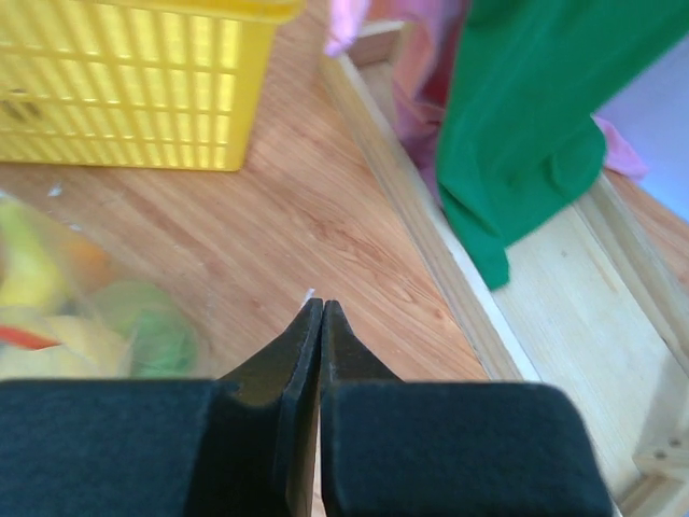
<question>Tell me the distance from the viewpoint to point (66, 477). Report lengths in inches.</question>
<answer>About 1.1 in from the camera.</answer>
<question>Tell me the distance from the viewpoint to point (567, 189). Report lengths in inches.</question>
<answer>About 18.9 in from the camera.</answer>
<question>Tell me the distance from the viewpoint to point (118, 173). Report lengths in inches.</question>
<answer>About 15.8 in from the camera.</answer>
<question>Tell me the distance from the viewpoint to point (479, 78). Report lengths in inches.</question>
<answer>About 10.0 in from the camera.</answer>
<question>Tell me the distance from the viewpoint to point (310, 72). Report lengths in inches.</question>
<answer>About 19.5 in from the camera.</answer>
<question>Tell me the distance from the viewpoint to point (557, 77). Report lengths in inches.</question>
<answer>About 13.6 in from the camera.</answer>
